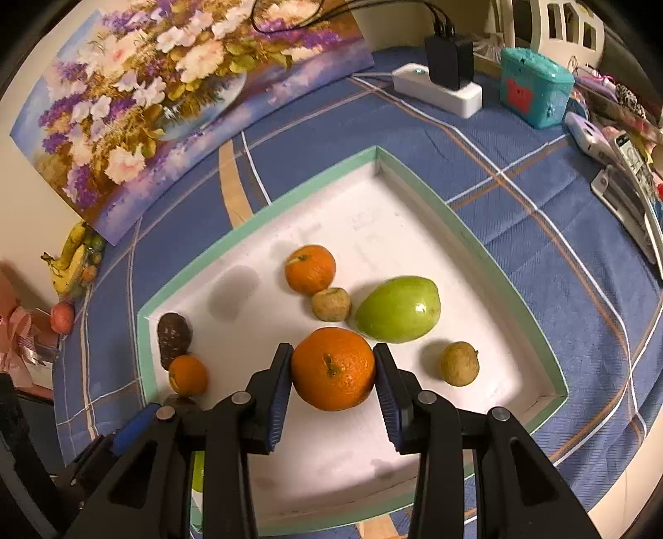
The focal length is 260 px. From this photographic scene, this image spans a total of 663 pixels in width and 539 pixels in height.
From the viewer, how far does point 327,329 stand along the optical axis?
0.112 metres

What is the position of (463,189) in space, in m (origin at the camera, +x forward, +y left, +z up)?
(0.184, -0.113, 0.081)

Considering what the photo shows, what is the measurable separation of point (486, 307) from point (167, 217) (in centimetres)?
39.8

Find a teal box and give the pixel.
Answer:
(534, 87)

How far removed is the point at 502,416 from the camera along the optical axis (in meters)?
0.063

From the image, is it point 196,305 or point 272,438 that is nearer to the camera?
point 272,438

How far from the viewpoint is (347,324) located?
6.88 inches

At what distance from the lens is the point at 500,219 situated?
165 mm

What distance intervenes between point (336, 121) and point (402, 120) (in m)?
0.081

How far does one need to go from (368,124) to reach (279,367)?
0.270 metres

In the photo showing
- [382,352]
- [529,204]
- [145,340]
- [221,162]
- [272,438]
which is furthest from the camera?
[221,162]

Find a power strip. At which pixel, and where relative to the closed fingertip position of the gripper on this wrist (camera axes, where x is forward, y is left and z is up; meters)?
(437, 88), offset (0.081, -0.123, 0.263)

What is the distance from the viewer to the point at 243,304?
0.688 ft

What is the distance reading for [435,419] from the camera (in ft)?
0.216

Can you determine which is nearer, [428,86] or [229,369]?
[229,369]

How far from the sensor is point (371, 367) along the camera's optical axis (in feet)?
0.334

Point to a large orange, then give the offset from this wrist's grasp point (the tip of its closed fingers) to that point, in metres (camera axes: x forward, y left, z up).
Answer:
(332, 368), offset (-0.033, 0.000, 0.004)

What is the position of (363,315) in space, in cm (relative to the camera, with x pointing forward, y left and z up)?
(15.0, -1.9, -1.8)

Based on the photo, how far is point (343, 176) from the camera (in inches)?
8.05

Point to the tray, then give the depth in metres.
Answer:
[455,232], 0.156 metres

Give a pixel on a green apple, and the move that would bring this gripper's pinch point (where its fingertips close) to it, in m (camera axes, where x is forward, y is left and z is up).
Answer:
[397,308], offset (0.005, -0.035, 0.024)

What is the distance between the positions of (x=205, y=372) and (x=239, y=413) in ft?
0.479
